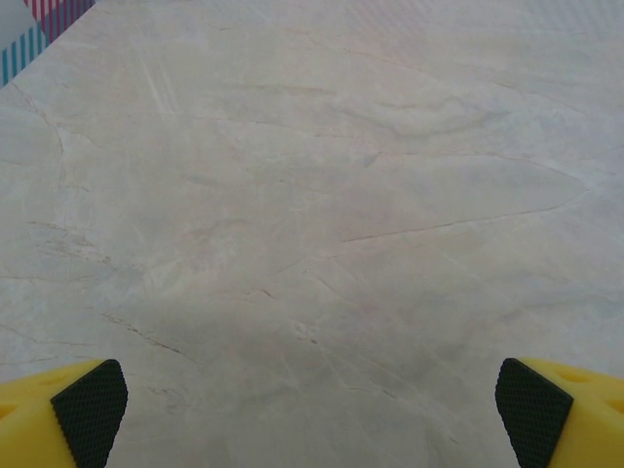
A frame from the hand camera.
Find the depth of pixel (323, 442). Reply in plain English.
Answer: Maybe 12.5 cm.
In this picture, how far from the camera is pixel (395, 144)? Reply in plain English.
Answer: Around 20.3 cm.
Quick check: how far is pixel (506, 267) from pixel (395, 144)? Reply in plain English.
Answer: roughly 8.5 cm
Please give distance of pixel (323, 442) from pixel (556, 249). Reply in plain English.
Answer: My estimate is 12.3 cm.
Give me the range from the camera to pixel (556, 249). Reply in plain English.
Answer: It's 16.0 cm away.
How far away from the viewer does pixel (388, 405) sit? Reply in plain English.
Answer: Roughly 13.0 cm.
